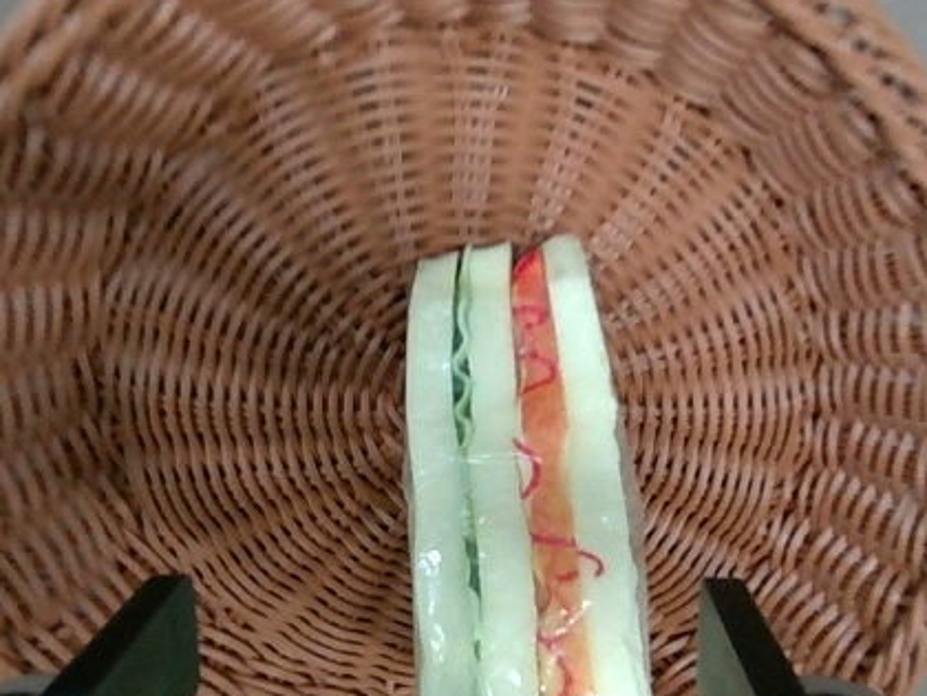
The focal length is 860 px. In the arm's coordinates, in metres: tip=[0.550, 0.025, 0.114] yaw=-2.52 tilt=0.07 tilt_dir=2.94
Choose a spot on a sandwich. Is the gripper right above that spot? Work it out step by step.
Sandwich: pixel (524, 529)
Spot straight below the gripper: (457, 515)
Error right in the picture ≈ 0.015 m
Error up in the picture ≈ -0.002 m
Picture right, in the arm's axes = (cos(yaw), sin(yaw)) = (cos(-2.52), sin(-2.52)) = (-0.813, -0.582)
Picture up, in the arm's axes = (-sin(yaw), cos(yaw)) = (0.582, -0.813)
Move = error right · picture right + error up · picture up = 0.015 · (-0.813, -0.582) + (-0.002) · (0.582, -0.813) = (-0.013, -0.007) m
Goal = tip + move = (0.550, 0.025) + (-0.013, -0.007) = (0.537, 0.018) m
Length of the move = √((-0.013)² + (-0.007)²) = 0.015 m
Lined up (within 0.02 m)? 0.015 < 0.02, so yes
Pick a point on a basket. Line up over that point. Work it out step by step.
Basket: pixel (206, 328)
Spot straight below the gripper: (457, 515)
Error right in the picture ≈ -0.074 m
Error up in the picture ≈ 0.029 m
Picture right, in the arm's axes = (cos(yaw), sin(yaw)) = (cos(-2.52), sin(-2.52)) = (-0.813, -0.582)
Picture up, in the arm's axes = (-sin(yaw), cos(yaw)) = (0.582, -0.813)
Move = error right · picture right + error up · picture up = -0.074 · (-0.813, -0.582) + 0.029 · (0.582, -0.813) = (0.077, 0.019) m
Goal = tip + move = (0.550, 0.025) + (0.077, 0.019) = (0.627, 0.044) m
Length of the move = √(0.077² + 0.019²) = 0.079 m
Lined up to begin with (within 0.02 m)? 0.079 ≥ 0.02, so no
